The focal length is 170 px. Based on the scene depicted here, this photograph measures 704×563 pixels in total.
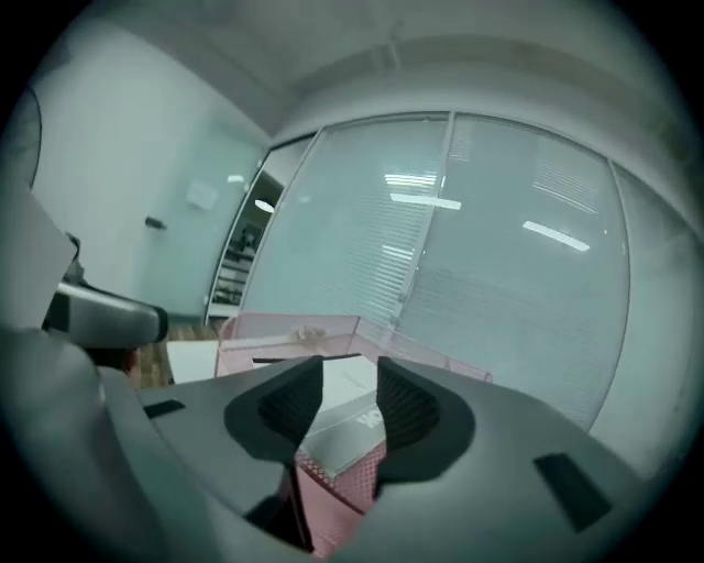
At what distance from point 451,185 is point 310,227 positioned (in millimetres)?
779

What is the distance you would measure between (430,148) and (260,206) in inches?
107.26

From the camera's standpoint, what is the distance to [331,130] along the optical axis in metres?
1.119

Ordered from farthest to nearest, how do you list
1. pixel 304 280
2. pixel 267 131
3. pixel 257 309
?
1. pixel 267 131
2. pixel 257 309
3. pixel 304 280

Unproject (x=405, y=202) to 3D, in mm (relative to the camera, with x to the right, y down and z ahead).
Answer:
(245, -344, 721)

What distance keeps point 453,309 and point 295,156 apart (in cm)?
221.4

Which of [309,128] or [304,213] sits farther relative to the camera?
[309,128]

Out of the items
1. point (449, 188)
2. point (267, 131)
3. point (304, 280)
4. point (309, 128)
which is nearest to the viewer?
point (449, 188)

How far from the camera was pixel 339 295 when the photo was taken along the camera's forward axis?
0.781 m

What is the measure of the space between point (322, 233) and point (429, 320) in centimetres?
69.1

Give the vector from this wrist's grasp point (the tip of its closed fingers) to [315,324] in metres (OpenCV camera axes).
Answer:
(-0.060, 0.033, 0.178)

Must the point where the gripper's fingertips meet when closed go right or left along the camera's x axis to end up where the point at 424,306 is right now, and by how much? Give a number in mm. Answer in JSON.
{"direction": "right", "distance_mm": 281}

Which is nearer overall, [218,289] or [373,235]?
[373,235]

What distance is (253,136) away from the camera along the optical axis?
1.359 meters

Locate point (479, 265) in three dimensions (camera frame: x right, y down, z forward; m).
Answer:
(0.473, -0.041, 0.536)

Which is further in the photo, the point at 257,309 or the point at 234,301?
the point at 234,301

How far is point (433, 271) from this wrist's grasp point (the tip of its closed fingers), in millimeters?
606

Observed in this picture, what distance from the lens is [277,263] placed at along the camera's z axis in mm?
1030

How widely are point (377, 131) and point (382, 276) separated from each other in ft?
3.248

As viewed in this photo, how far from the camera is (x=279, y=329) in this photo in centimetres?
22.4

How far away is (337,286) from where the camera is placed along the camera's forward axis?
79.5 cm

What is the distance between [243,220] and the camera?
7.644 feet

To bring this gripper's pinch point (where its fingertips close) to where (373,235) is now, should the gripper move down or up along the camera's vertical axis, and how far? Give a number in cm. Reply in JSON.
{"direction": "up", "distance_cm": 24.3}

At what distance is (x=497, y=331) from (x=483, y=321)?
66 millimetres

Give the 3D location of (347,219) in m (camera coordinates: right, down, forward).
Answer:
(-0.031, -0.302, 0.851)

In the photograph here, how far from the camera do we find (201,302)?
1464 millimetres

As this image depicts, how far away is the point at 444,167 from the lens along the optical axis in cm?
65.4
